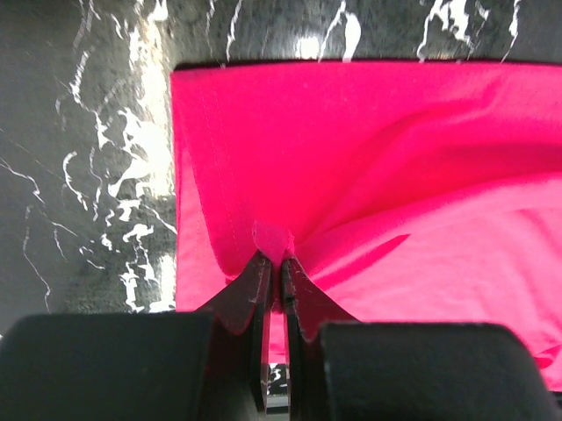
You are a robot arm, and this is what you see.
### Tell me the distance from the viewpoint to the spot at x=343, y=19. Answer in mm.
176mm.

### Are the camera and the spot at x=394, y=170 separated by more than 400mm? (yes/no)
No.

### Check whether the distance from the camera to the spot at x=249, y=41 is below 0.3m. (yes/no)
Yes.

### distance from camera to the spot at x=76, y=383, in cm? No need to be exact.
3cm from the camera.

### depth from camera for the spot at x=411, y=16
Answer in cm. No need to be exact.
Around 18cm.

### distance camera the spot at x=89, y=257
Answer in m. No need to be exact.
Depth: 0.24m.

